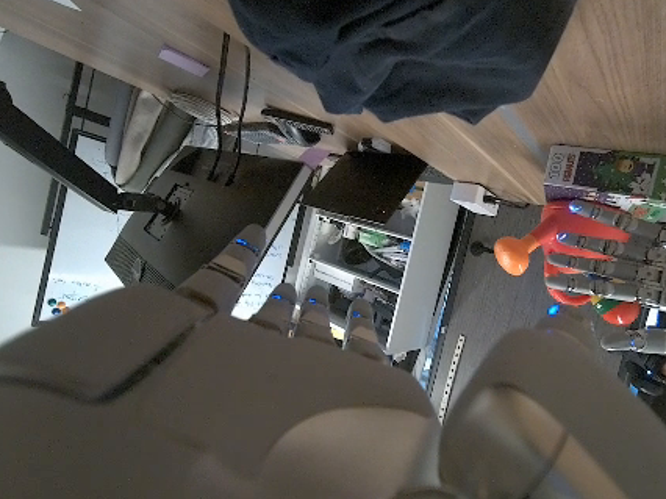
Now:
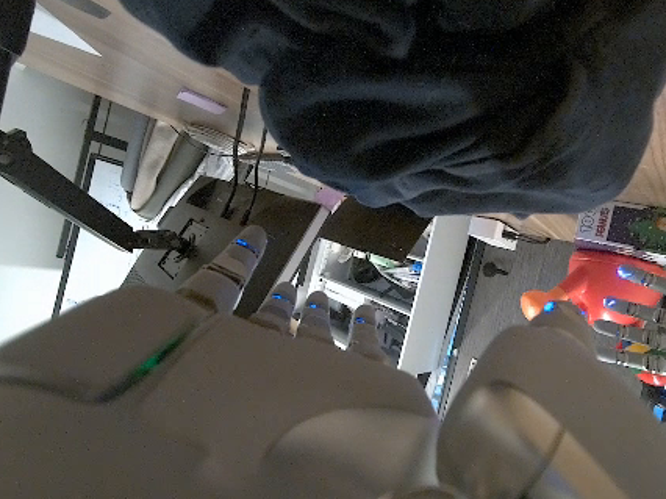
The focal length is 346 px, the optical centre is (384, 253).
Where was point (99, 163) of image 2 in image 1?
[82, 139]
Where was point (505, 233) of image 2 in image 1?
[486, 198]
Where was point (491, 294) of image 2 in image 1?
[479, 273]
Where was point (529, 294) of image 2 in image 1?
[502, 241]
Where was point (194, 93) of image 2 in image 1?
[175, 51]
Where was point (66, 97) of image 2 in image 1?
[46, 71]
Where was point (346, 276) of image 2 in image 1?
[336, 257]
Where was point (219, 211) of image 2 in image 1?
[204, 177]
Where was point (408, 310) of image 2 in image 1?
[397, 288]
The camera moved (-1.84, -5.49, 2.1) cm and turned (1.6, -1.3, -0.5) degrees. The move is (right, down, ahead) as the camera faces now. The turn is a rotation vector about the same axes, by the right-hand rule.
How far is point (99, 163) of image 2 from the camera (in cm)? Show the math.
Same point in image 1: (82, 139)
Lens distortion: small, but non-square pixels can throw off triangulation
Depth by eye ≈ 144.5 cm
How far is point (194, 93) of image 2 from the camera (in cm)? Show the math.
Same point in image 1: (175, 51)
Lens distortion: small, but non-square pixels can throw off triangulation
Depth by eye ≈ 56.9 cm
